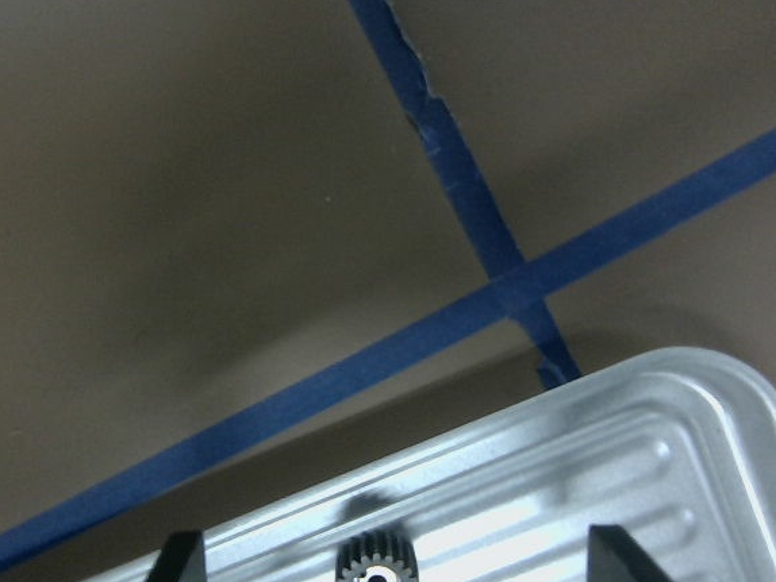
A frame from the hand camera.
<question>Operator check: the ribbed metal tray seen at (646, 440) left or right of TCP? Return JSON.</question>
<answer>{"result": "right"}</answer>
